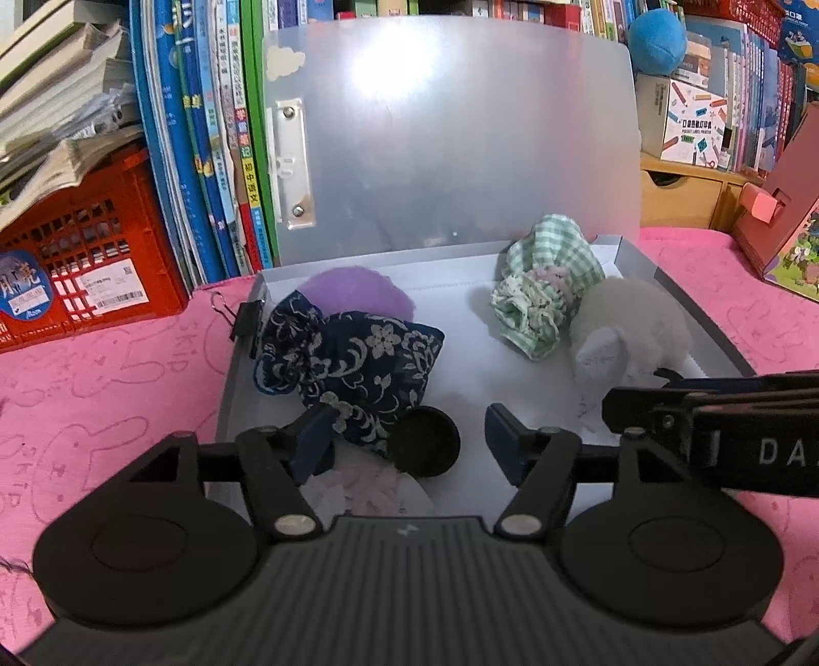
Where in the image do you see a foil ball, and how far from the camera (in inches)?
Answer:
I can't see the foil ball here.
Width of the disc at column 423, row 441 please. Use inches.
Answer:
I'd put it at 1.3 inches.
